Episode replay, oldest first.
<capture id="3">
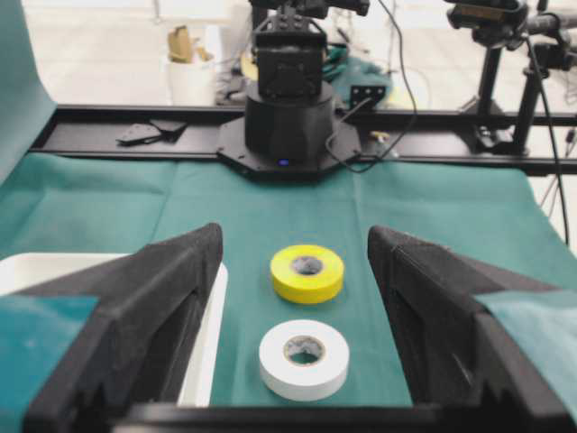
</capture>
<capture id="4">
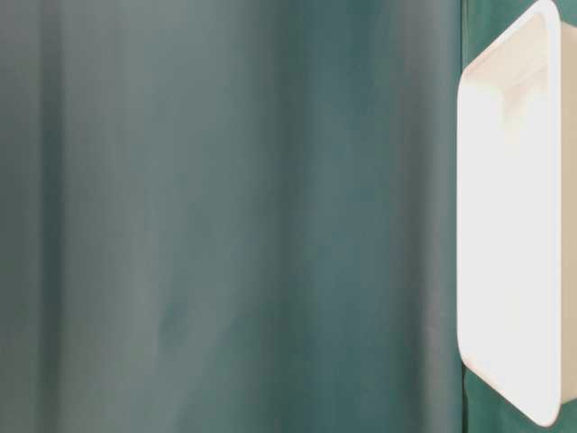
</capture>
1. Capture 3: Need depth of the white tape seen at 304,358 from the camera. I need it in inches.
Looks like 19.5 inches.
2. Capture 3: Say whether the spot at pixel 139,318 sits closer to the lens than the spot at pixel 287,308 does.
yes
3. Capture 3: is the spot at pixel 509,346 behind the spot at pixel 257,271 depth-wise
no
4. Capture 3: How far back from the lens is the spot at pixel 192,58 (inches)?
Close to 113.1 inches.
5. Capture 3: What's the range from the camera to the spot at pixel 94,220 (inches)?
Estimated at 26.9 inches.
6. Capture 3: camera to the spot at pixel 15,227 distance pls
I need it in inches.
Its depth is about 26.3 inches.
